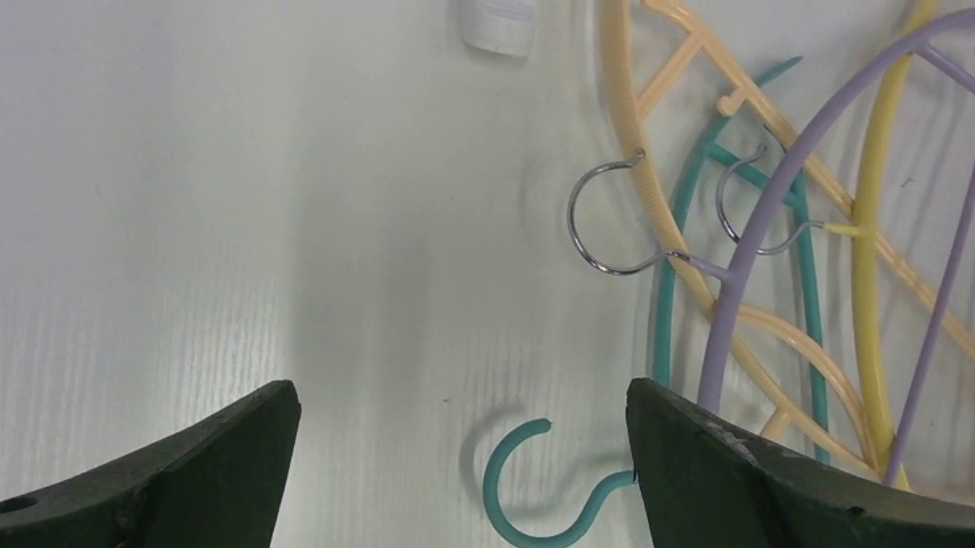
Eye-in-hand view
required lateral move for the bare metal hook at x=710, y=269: right
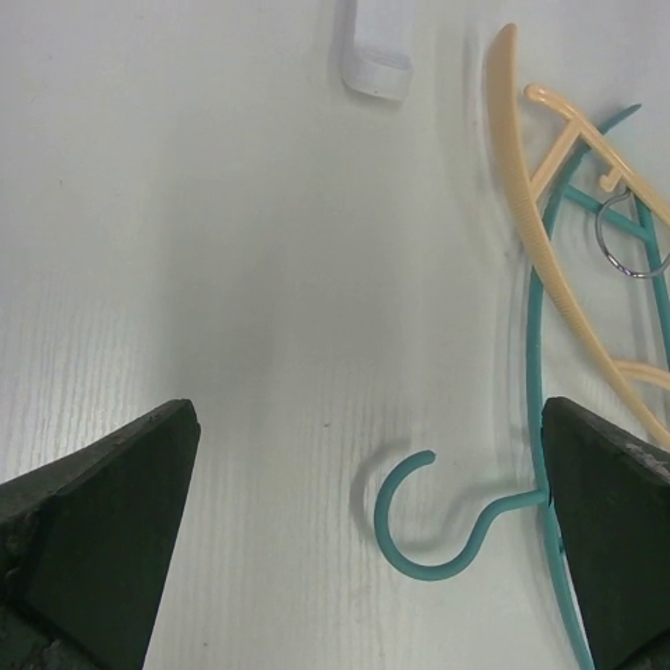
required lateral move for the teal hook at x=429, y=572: right
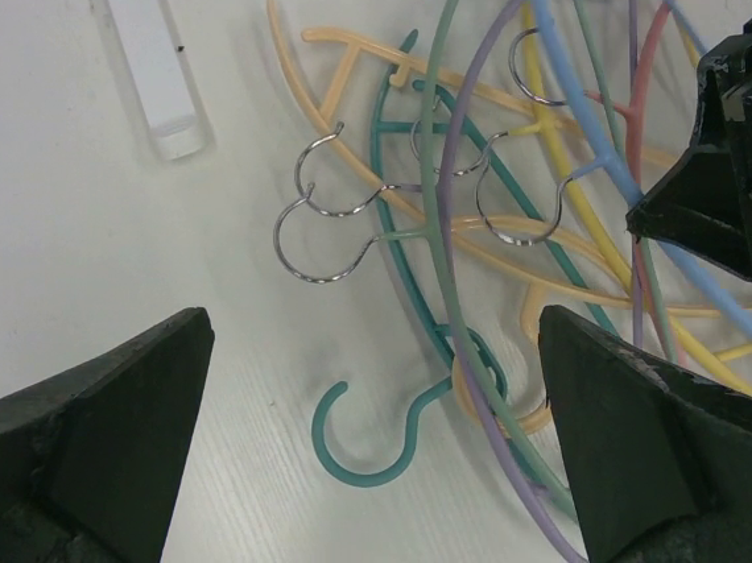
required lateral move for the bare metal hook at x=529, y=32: right
